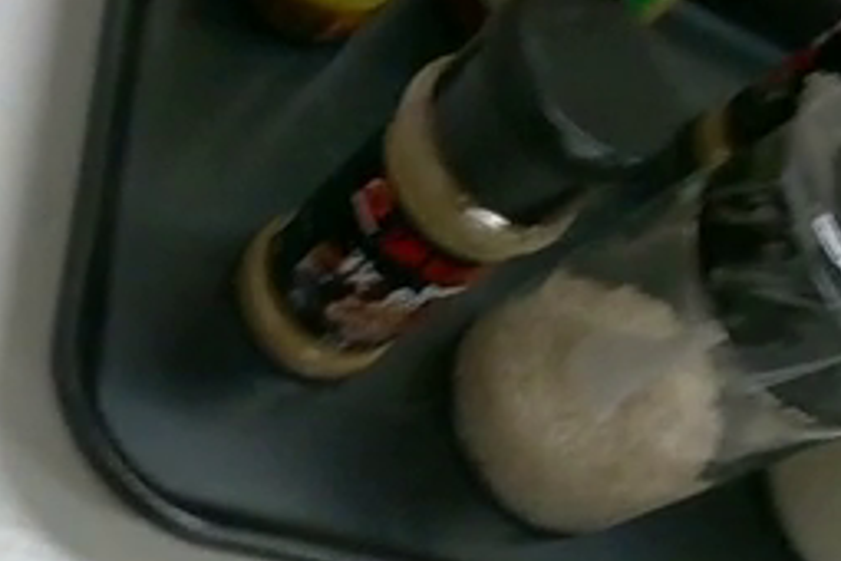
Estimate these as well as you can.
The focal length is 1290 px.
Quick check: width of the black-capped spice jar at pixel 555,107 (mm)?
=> approximately 35 mm
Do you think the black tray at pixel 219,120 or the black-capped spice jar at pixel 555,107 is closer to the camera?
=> the black-capped spice jar
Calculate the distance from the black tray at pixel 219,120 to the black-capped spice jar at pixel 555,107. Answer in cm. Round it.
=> approximately 12 cm
